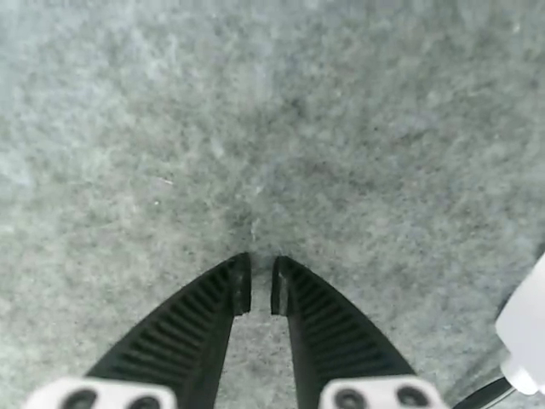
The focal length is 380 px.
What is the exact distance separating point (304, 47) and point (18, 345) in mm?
139

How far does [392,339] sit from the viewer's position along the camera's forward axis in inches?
5.24

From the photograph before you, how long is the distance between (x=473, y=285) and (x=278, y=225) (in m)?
0.067

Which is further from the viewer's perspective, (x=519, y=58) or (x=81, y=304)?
(x=81, y=304)

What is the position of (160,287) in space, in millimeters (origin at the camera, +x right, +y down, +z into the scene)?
(-39, 27, 125)

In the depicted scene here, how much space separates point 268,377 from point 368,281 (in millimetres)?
52

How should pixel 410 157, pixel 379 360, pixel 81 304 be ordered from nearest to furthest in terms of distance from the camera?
1. pixel 379 360
2. pixel 410 157
3. pixel 81 304

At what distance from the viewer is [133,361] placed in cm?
8.0

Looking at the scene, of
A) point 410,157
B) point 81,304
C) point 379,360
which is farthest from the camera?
point 81,304

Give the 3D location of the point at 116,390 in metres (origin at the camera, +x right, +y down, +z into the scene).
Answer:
(-0.030, 0.034, 0.070)

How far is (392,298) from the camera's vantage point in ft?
0.414

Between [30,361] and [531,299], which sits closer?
[531,299]

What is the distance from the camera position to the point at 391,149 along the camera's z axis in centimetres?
10.7

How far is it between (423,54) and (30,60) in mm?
100

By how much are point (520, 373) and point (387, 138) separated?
0.082m

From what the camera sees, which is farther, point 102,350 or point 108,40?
point 102,350

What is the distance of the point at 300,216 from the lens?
0.115 m

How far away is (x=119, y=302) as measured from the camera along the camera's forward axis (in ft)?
0.418

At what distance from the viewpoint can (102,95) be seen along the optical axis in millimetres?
101

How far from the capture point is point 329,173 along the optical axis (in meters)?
0.110

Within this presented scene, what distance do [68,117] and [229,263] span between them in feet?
0.196

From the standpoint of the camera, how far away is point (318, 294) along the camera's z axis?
104mm

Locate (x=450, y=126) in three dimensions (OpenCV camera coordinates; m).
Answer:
(0.046, -0.021, 0.104)
